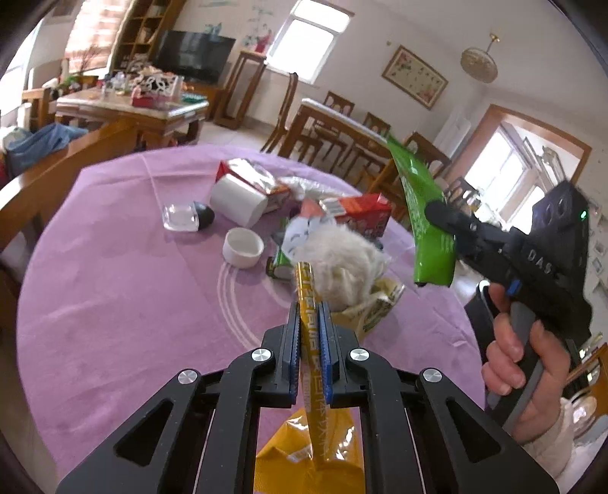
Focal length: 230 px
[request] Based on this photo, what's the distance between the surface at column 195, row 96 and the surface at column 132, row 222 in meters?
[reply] About 2.1 m
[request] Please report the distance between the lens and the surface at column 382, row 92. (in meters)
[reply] About 2.8 m
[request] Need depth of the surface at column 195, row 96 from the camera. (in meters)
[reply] About 1.6 m
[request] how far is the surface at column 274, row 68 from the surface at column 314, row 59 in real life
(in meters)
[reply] About 0.6 m
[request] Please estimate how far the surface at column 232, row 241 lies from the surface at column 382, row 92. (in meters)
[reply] About 3.7 m
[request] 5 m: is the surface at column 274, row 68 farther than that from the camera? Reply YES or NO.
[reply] NO
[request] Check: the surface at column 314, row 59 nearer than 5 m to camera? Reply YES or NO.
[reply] YES
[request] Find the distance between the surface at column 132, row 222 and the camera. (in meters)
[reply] About 0.2 m
